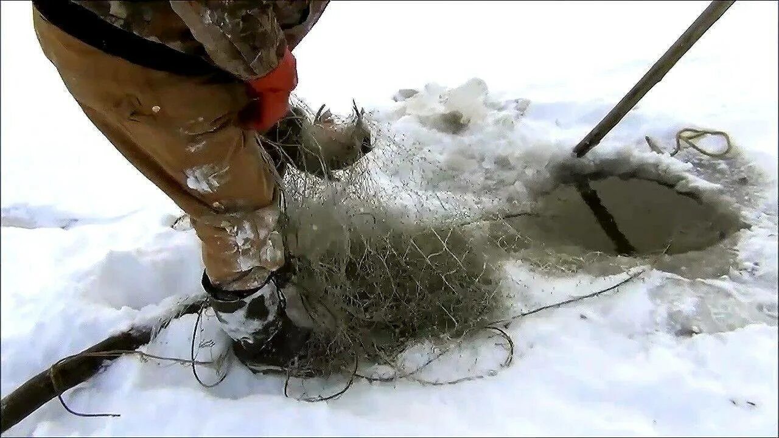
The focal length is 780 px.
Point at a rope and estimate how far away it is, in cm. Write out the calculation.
Location: (689, 143)
Endpoints: (647, 141), (732, 143)
Size in pixels = √((732 − 647)² + (143 − 141)²) = 85 px
Real size ≈ 27.1 cm
Depth = focal length × real size / size in pixels = 780 × 27.1 / 85 = 248.7 cm
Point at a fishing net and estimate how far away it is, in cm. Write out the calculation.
Location: (383, 251)
Endpoints: (294, 101), (445, 342)
Size in pixels = √((445 − 294)² + (342 − 101)²) = 284 px
Real size ≈ 71.0 cm
Depth = focal length × real size / size in pixels = 780 × 71.0 / 284 = 195.0 cm
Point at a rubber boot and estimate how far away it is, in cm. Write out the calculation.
Location: (258, 325)
Endpoints: (204, 272), (294, 362)
Size in pixels = √((294 − 204)² + (362 − 272)²) = 127 px
Real size ≈ 29.3 cm
Depth = focal length × real size / size in pixels = 780 × 29.3 / 127 = 180.0 cm
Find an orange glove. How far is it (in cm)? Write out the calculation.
Location: (272, 94)
Endpoints: (255, 129), (291, 52)
Size in pixels = √((291 − 255)² + (129 − 52)²) = 85 px
Real size ≈ 16.2 cm
Depth = focal length × real size / size in pixels = 780 × 16.2 / 85 = 148.7 cm
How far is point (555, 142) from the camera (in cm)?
254.7
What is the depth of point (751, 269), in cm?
208.6
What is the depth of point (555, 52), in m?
2.996
